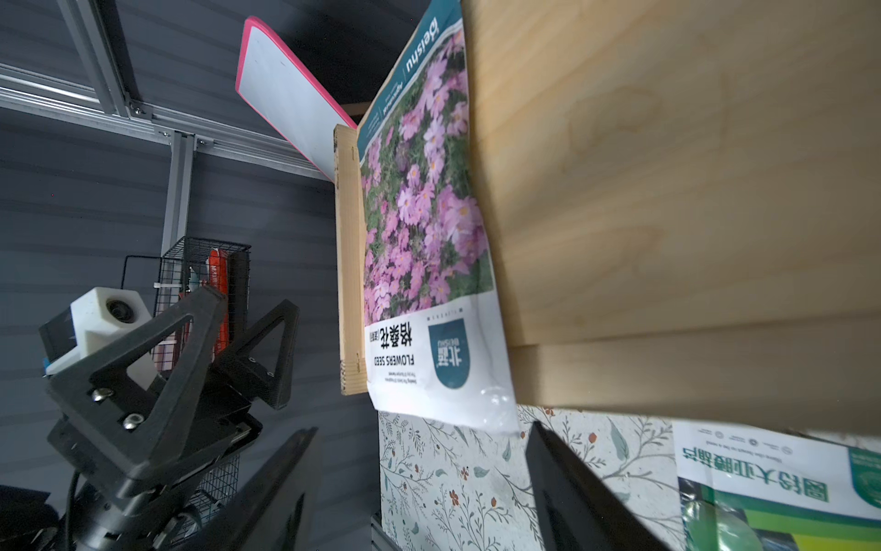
<question>Advance the TCP 4 centimetres along its approach direction: would it remain short of the green-and-white packet at x=772, y=481? Return a boolean.</question>
<answer>True</answer>
<question>Please say if the green-and-white packet at x=772, y=481 is on the left or right of the tool.</question>
<answer>Right</answer>
<question>Along the gripper's own up/down axis, how far is the green-and-white packet at x=772, y=481 from the gripper's pointing line?</question>
<answer>11.1 centimetres down</answer>
